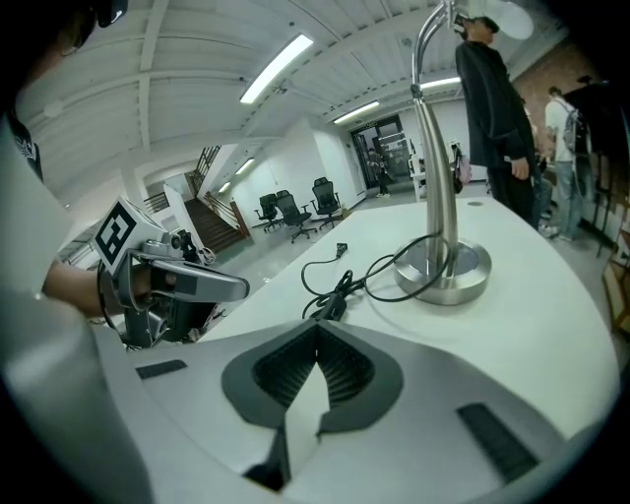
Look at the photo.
is the point at column 232, row 129 closer than 400cm to the camera
1: Yes 2: No
Answer: 1
is the point at column 317, row 189 closer than 230cm to the camera
1: No 2: Yes
Answer: 1
is the point at column 442, row 331 closer than 7cm to the camera
1: No 2: Yes
Answer: 1
is the point at column 387, row 319 closer than 10cm to the camera
1: Yes 2: No
Answer: 2
is the point at column 386, row 157 closer than 200cm to the camera
1: Yes 2: No
Answer: 2
